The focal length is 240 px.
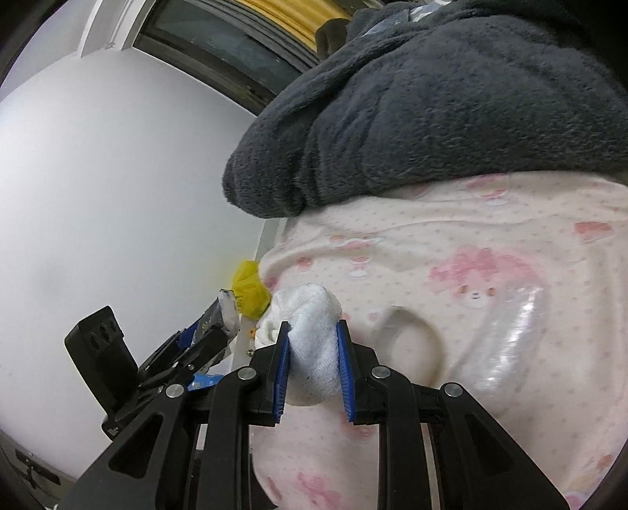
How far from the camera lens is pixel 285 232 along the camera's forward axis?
39.0 cm

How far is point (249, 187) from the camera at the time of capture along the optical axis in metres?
0.304

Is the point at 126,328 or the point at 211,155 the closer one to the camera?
the point at 126,328

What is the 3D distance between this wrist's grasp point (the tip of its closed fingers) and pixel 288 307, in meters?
0.022

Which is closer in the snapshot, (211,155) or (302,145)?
(302,145)

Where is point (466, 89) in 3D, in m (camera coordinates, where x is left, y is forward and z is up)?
(-0.104, 0.106, 0.119)

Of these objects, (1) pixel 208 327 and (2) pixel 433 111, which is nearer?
(2) pixel 433 111

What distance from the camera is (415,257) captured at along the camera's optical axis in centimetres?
16.7

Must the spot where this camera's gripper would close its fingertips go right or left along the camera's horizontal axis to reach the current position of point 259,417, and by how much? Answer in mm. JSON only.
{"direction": "left", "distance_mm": 17}

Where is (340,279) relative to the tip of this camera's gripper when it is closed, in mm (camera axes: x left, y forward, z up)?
(-24, 92, 23)

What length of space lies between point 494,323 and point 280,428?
0.197 m

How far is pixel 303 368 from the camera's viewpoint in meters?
0.100

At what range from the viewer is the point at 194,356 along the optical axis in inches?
6.51

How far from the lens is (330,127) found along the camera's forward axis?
0.227 meters

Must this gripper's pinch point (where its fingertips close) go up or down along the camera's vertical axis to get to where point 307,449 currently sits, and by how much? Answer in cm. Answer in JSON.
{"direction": "down", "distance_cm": 11.0}

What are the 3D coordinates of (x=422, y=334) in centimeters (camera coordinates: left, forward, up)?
(-6.9, 13.9, -4.4)

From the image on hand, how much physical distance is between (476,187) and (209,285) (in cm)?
123.5

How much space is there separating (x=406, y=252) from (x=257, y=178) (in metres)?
0.208

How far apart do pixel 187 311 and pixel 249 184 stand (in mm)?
970

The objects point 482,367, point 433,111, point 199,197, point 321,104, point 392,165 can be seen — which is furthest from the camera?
point 199,197

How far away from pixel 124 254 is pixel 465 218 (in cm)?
125.3

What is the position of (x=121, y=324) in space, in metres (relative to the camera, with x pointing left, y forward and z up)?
(0.839, 0.785, -0.263)

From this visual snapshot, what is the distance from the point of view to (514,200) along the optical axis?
124 mm

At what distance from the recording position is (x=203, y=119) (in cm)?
153.2

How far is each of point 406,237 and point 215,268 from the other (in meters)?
1.220

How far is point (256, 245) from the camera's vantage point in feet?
4.891

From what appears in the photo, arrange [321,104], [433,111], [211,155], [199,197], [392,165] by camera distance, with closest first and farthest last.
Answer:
[433,111]
[392,165]
[321,104]
[199,197]
[211,155]
